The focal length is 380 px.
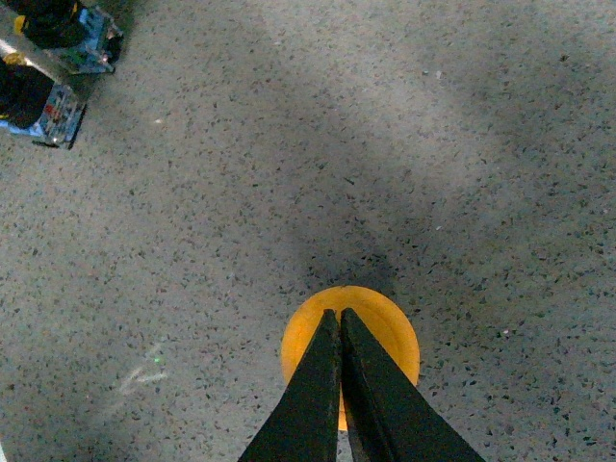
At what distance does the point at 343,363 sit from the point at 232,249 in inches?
4.44

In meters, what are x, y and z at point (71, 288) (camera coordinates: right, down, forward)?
(-0.129, 0.029, 0.207)

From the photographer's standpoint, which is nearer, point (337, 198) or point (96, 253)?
point (337, 198)

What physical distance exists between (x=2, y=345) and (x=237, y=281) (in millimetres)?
144

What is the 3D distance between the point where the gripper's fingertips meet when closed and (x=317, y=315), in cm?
0.9

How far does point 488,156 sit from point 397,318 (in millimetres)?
101

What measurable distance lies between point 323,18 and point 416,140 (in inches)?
3.43

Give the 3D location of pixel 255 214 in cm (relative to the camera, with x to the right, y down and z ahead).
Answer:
(-2.6, -1.1, 18.9)

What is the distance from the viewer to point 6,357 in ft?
0.685

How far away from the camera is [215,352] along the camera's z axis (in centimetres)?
17.9

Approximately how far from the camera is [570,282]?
150 mm

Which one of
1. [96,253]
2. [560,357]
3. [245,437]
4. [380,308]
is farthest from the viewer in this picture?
[96,253]

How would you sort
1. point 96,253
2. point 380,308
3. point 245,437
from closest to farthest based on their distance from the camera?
point 380,308 → point 245,437 → point 96,253

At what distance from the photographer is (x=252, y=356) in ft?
0.572

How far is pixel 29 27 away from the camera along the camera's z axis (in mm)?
216

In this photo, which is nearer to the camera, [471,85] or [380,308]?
[380,308]

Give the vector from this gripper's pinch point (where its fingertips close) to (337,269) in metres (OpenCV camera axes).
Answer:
(0.005, -0.007, 0.073)

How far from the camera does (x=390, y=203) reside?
17.3cm

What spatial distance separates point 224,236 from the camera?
190 millimetres

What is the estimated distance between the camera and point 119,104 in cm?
22.2

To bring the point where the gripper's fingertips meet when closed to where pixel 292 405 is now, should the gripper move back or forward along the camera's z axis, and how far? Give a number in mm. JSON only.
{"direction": "back", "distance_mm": 34}

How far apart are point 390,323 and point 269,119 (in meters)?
0.133

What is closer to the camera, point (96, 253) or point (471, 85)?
point (471, 85)

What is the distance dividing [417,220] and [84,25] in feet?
0.703

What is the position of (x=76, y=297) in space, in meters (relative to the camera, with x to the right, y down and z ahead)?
(-0.125, 0.034, 0.205)

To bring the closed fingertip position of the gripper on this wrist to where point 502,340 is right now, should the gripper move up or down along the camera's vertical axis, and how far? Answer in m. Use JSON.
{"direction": "down", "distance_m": 0.019}

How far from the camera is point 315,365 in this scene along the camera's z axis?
0.076m
